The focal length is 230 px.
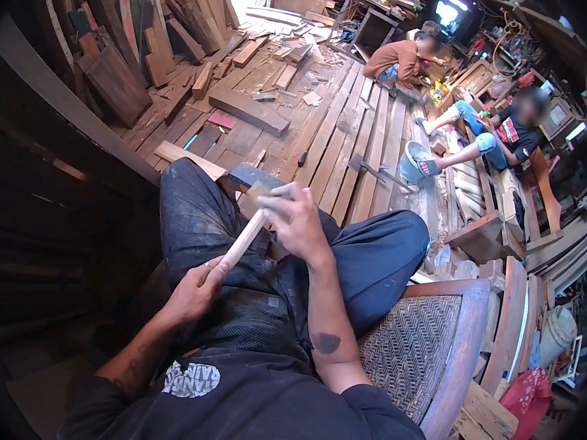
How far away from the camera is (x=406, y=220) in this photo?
43.1cm

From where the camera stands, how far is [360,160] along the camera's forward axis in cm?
128.4

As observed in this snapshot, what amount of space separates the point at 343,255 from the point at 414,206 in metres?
1.312

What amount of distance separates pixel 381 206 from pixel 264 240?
90.6cm

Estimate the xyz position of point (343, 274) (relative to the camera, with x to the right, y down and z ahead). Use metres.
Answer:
(0.099, 0.108, 0.429)

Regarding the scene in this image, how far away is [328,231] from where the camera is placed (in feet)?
1.590

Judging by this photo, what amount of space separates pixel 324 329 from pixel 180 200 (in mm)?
424

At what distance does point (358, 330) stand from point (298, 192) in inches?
12.42

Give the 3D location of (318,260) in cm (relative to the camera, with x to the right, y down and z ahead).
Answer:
(4.1, 6.5, 35.8)

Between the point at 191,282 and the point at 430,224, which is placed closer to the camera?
the point at 191,282

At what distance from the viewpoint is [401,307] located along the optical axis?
15.77 inches

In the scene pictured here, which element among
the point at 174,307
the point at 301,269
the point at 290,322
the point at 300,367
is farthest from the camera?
the point at 301,269

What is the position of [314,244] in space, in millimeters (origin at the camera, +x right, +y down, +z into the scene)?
(35, 40, 360)

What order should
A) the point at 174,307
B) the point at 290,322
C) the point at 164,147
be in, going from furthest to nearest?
1. the point at 164,147
2. the point at 290,322
3. the point at 174,307

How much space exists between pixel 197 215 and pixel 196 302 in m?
0.247

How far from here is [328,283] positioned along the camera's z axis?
1.183 ft

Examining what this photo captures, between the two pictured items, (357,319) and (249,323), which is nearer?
(249,323)

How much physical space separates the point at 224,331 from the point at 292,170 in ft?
3.093

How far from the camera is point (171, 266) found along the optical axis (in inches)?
18.10

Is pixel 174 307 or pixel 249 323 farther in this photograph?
pixel 249 323

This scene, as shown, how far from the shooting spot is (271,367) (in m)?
0.271

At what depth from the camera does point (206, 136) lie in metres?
1.253

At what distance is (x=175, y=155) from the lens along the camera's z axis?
1.109 metres
